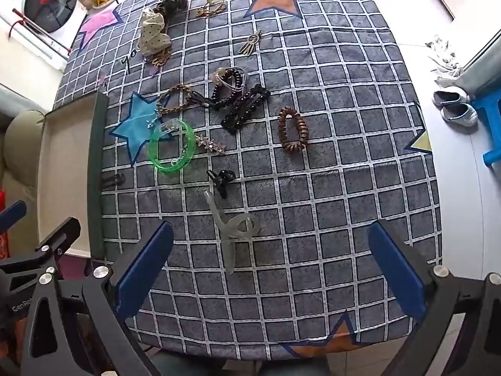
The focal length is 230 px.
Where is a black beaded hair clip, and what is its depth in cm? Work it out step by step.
Pixel: (243, 108)
Endpoints: (225, 129), (263, 87)
Apparent span = sqrt((263 - 225)^2 + (129 - 87)^2) = 57 px
Real span: about 8.1 cm
Distance from the camera = focal length * real span / apparent span = 230 * 8.1 / 57 = 32.7 cm
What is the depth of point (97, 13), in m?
1.276
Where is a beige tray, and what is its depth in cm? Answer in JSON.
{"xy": [73, 129], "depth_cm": 35.0}
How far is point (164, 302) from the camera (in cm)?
27.1
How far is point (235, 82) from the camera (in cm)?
33.9
